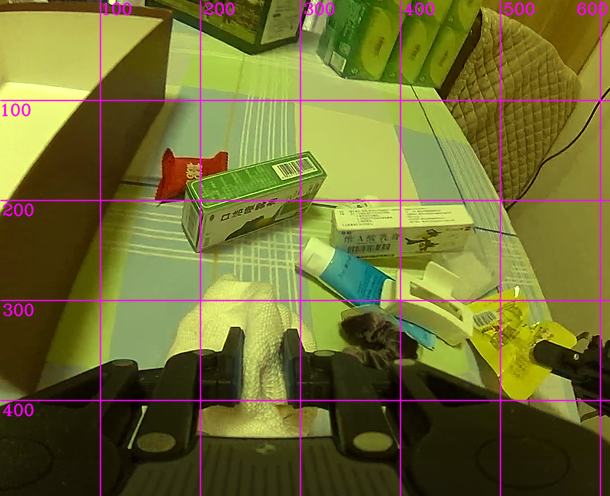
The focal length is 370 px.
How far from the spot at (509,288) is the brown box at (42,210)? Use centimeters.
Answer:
44.2 centimeters
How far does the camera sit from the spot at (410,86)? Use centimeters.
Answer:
60.9 centimeters
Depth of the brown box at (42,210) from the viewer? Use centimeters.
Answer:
16.2 centimeters
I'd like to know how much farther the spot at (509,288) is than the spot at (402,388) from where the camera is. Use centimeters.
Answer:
29.6 centimeters
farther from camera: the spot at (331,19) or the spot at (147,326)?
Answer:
The spot at (331,19)
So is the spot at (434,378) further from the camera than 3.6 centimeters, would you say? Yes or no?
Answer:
Yes
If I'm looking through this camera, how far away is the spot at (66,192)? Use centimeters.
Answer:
19.0 centimeters
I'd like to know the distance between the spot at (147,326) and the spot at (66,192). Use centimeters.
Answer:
10.8 centimeters
